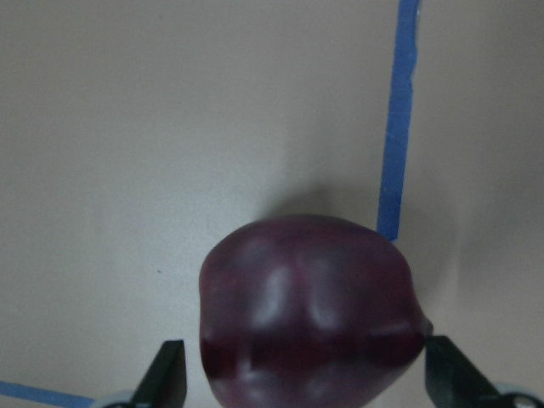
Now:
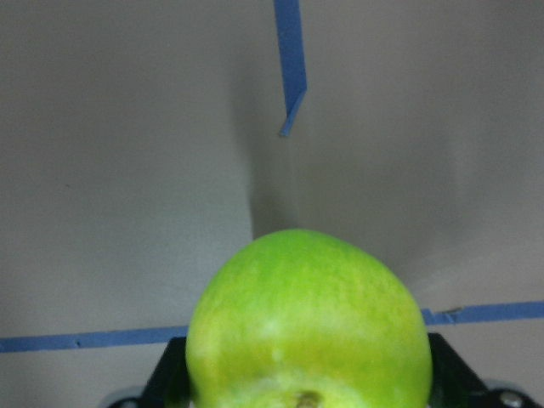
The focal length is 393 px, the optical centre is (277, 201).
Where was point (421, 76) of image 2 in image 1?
[506, 250]
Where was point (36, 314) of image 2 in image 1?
[96, 378]
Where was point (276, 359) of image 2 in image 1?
out of view
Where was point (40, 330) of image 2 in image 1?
[94, 392]
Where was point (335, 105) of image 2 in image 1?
[420, 258]
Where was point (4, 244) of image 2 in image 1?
[87, 308]
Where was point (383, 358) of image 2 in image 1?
out of view
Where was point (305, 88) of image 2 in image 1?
[396, 238]
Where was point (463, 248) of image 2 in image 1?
out of view
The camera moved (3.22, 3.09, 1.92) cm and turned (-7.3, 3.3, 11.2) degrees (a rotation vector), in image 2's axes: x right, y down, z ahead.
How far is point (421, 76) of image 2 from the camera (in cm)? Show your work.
In image 1: (506, 250)
Lens distortion: small
Corrected for the turn = (506, 250) rotated by (7.3, -3.3, -11.2) degrees = (477, 158)
Disparity in y = 158 − 76 = 82 px
Pixels from centre = 158 − 201 = -43 px
Depth = (focal length × move down − pixels from centre × move ahead) / disparity = (393 × 3.09 − (-43) × 1.92) / 82 = (1214.37 − (-82.56)) / 82 = 1296.93 / 82 = 15.8 cm
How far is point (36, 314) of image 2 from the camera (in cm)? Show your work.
In image 1: (96, 378)
Lens distortion: small
Corrected for the turn = (96, 378) rotated by (7.3, -3.3, -11.2) degrees = (111, 357)
Disparity in x = 111 − 36 = 75 px
Pixels from centre = 111 − 277 = -166 px
Depth = (focal length × move right − pixels from centre × move ahead) / disparity = (393 × 3.22 − (-166) × 1.92) / 75 = (1265.46 − (-318.72)) / 75 = 1584.18 / 75 = 21.1 cm
